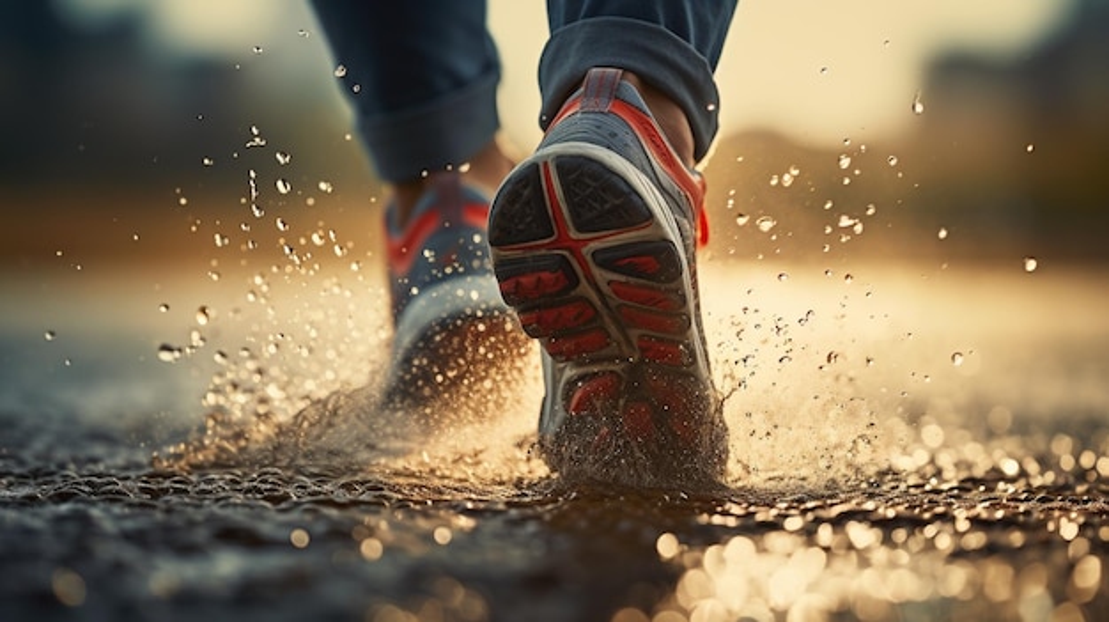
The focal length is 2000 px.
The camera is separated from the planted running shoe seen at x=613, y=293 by 1.01 m.
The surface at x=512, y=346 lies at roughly 1.23 m from the camera.
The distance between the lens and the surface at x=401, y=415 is 1.21 m.
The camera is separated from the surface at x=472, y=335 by 1.20 m.
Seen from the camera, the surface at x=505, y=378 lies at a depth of 1.23 m.
